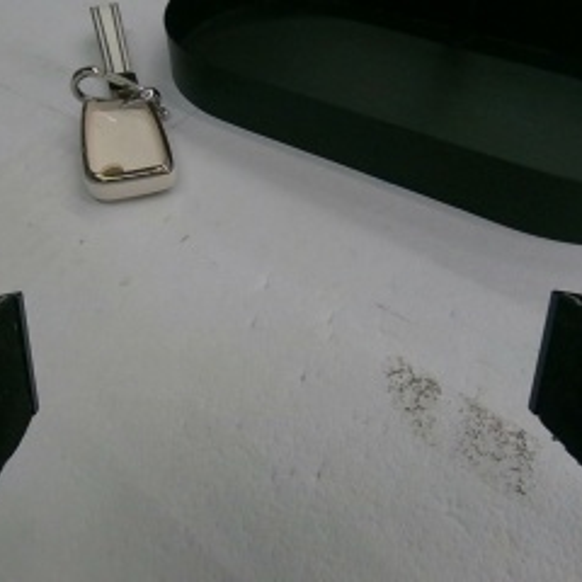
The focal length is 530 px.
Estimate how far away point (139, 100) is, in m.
0.27
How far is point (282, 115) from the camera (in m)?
0.25
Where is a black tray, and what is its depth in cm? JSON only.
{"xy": [544, 112], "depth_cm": 26.7}
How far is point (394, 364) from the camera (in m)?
0.18
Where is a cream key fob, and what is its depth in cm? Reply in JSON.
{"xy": [127, 151], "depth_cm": 24.1}
